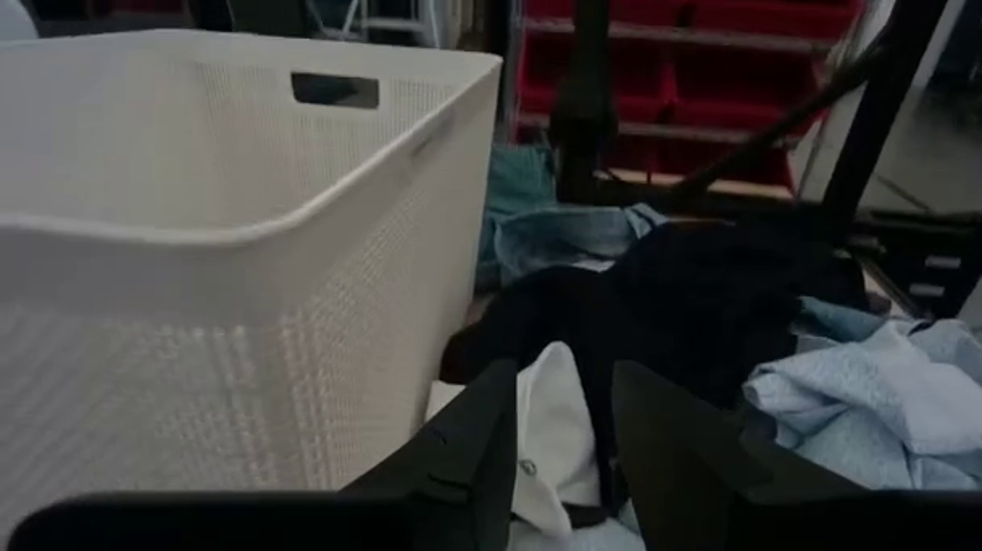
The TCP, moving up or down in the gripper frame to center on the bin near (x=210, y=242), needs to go 0.025 metres up.
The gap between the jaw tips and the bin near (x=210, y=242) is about 0.091 metres.
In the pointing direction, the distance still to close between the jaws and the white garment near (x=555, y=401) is 0.153 metres.
